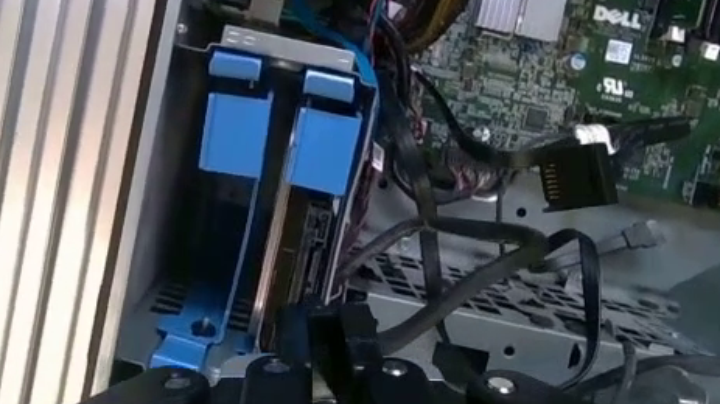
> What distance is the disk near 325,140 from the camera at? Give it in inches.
8.0 inches
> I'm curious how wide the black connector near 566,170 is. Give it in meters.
0.016 meters
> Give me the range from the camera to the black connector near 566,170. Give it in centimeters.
13.7 centimeters
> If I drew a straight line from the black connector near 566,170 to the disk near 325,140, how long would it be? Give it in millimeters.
82 millimeters
